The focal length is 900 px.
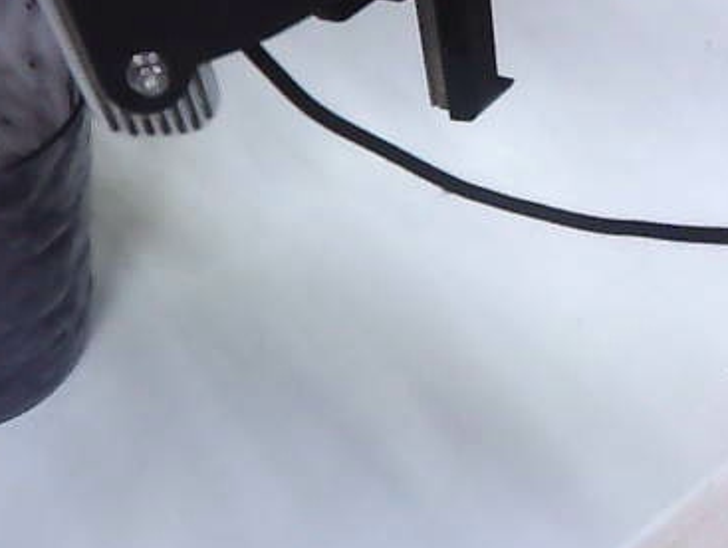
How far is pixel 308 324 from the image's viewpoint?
0.288 metres

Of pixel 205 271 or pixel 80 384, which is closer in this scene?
pixel 80 384

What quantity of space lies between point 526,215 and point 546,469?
0.341ft

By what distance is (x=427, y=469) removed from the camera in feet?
0.872

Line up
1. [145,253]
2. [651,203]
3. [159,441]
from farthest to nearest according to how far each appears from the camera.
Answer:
[651,203]
[145,253]
[159,441]

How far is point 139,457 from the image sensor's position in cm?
24.9

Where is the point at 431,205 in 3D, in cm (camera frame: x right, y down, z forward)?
(2.5, -2.5, 33.1)

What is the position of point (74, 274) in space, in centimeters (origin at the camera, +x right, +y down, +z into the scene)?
(-7.5, 0.0, 23.1)

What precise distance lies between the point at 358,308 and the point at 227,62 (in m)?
0.125

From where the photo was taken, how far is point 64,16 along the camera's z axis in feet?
0.411

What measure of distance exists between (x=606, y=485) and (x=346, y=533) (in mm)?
84

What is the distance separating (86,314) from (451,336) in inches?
4.58

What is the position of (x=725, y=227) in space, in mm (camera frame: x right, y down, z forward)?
(142, -18, 359)

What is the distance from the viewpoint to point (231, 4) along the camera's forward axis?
0.437 feet

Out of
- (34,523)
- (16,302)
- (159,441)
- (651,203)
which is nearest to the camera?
(16,302)

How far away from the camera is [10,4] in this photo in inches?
8.48

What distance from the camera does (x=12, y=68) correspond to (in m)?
0.230

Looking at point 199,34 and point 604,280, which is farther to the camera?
point 604,280

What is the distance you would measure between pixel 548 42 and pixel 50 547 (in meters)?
0.299

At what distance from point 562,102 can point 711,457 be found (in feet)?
0.537

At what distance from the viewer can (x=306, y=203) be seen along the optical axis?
31.9 centimetres

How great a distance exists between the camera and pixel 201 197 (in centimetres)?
31.0

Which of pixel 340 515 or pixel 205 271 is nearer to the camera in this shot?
pixel 340 515
